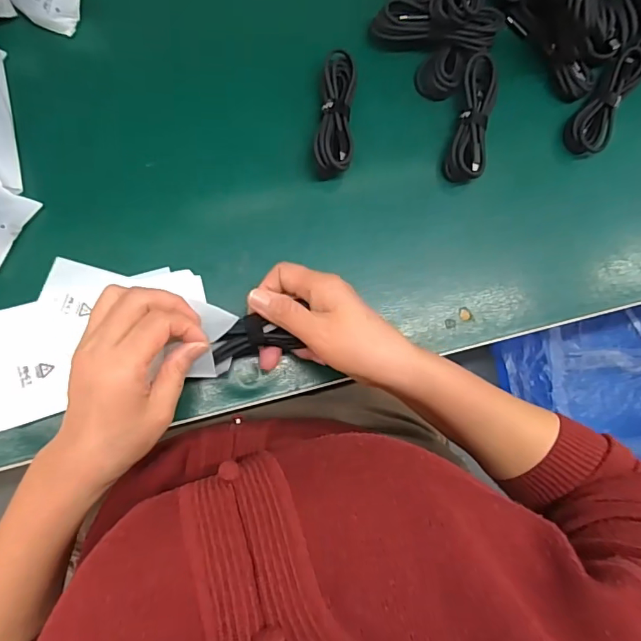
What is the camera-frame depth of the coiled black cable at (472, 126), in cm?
42.8
